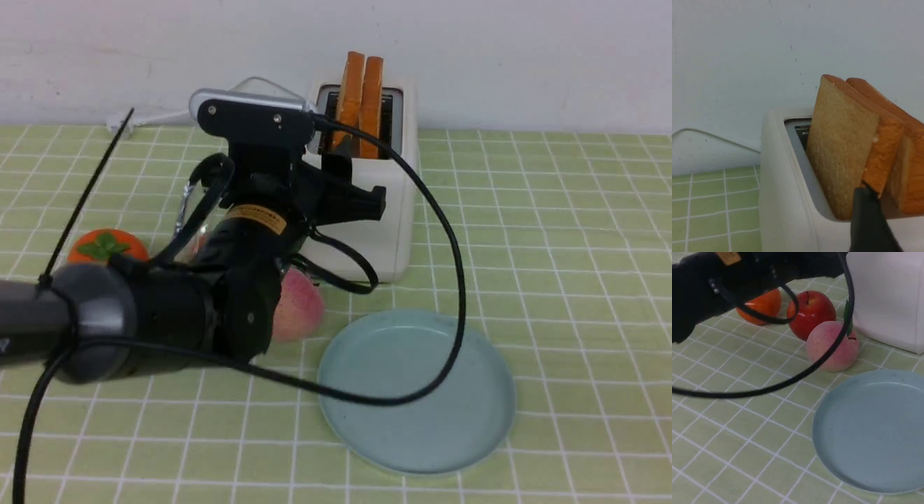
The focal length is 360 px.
In the actual world, the plate located at (888, 431) is how far from pixel (727, 466)? No need to be exact. Use a full sentence.
Between the plate located at (888, 431) and pixel (727, 466), the distance is 0.21 m.
Looking at this photo, what's the depth of the plate located at (888, 431)? No need to be exact. Use a full sentence.
The estimated depth of the plate located at (888, 431) from the camera is 0.45 m.
How far away from the viewer does pixel (792, 277) sit? No need to be exact. Tell me briefly.
From the lens, pixel (792, 277) is about 0.38 m away.
For this image, determine the depth of pixel (706, 329). No need to be exact. Tell me briefly.
Looking through the camera, pixel (706, 329) is about 0.71 m away.
Estimate the camera's range to pixel (807, 460). No need to be exact. Tell me briefly.
The camera's distance to pixel (807, 460) comes out to 0.45 m.
What distance separates pixel (746, 481) from the camera? No need to be exact. Tell me briefly.
The camera's distance to pixel (746, 481) comes out to 0.45 m.
Give the depth of pixel (851, 265) relative to the camera. No need to be exact. Use a full sentence.
Seen from the camera, pixel (851, 265) lies at a depth of 0.48 m.
How far away from the viewer does pixel (727, 466) sit? No need to be exact. Tell me briefly.
The distance from the camera to pixel (727, 466) is 0.48 m.
